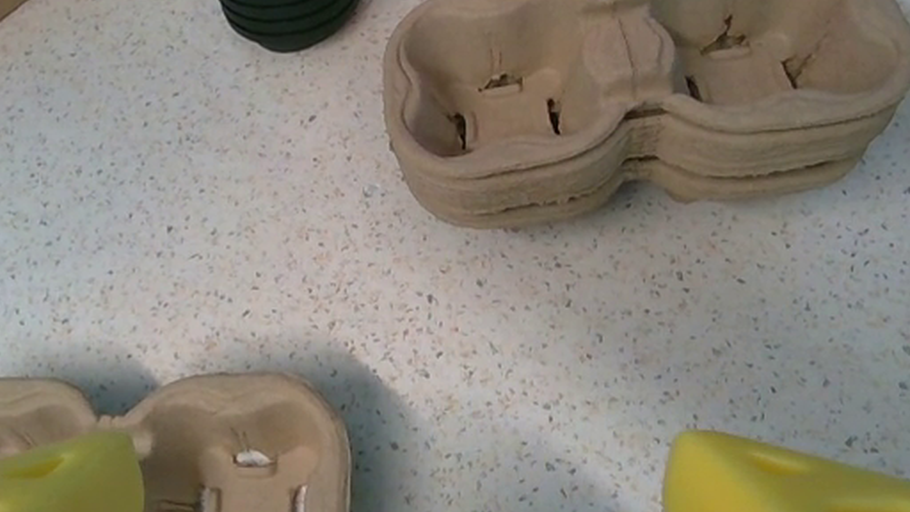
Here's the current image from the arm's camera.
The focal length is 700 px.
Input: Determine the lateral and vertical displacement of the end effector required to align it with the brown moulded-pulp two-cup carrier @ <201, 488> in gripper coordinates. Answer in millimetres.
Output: left by 90 mm and down by 188 mm
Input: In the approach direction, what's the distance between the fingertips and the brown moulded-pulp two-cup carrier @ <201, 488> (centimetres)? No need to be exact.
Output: 16 cm
